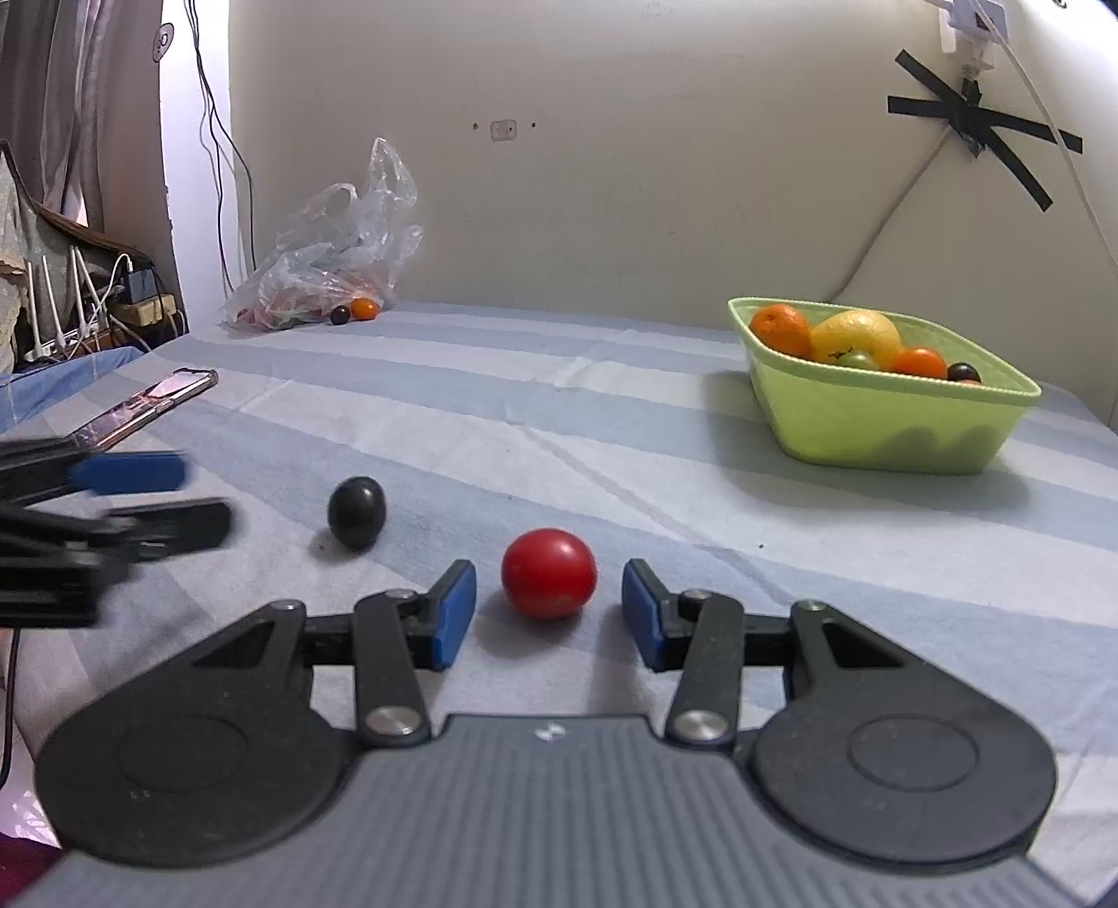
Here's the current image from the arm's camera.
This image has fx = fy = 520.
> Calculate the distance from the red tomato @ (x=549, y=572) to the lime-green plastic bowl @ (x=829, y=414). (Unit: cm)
About 14.8 cm
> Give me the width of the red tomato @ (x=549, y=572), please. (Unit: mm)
About 27 mm
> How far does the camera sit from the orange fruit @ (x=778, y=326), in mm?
About 249 mm
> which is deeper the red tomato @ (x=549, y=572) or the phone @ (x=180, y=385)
The phone
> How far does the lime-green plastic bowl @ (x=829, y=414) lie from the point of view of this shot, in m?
About 0.206 m
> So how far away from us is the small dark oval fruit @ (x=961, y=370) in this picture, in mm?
About 209 mm
